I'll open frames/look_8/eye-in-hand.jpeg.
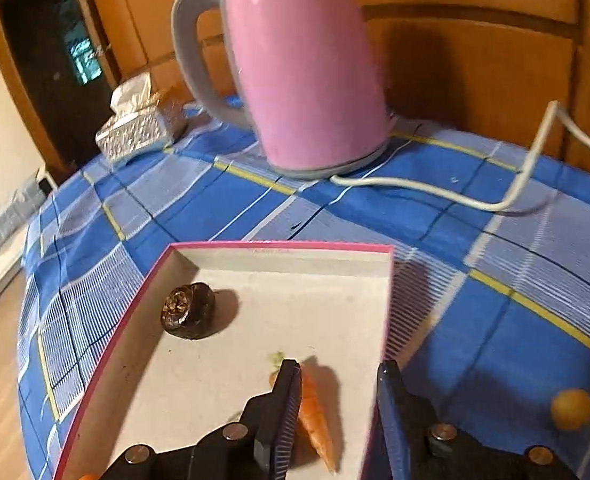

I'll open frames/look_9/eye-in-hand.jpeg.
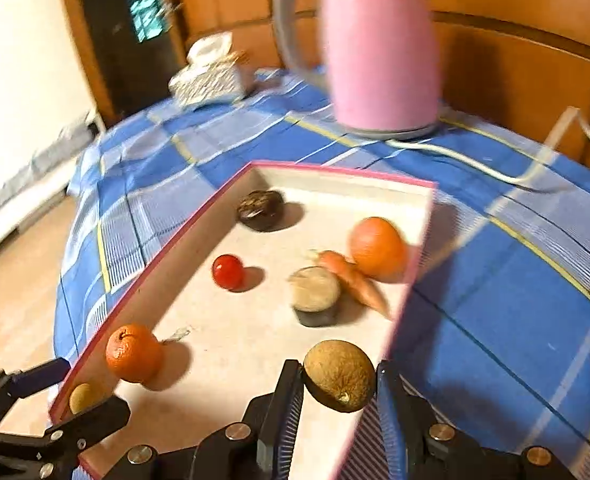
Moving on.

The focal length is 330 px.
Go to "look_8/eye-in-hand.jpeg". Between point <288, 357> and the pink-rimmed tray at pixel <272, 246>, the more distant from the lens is the pink-rimmed tray at pixel <272, 246>.
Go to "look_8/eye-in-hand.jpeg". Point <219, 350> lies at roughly 8.0 inches from the camera.
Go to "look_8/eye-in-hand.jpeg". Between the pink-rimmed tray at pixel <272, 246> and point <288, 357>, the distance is 3.0 inches.
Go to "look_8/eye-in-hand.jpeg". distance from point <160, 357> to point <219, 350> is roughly 2.0 inches
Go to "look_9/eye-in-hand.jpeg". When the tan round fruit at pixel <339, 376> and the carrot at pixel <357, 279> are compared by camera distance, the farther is the carrot.
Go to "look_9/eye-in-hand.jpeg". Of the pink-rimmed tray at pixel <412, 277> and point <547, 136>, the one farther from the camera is point <547, 136>.
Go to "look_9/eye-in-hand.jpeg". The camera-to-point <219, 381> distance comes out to 7.2 inches.
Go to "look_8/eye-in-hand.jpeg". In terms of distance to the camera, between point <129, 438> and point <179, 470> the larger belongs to point <129, 438>.
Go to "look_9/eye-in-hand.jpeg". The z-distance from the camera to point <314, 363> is 4.2 inches.
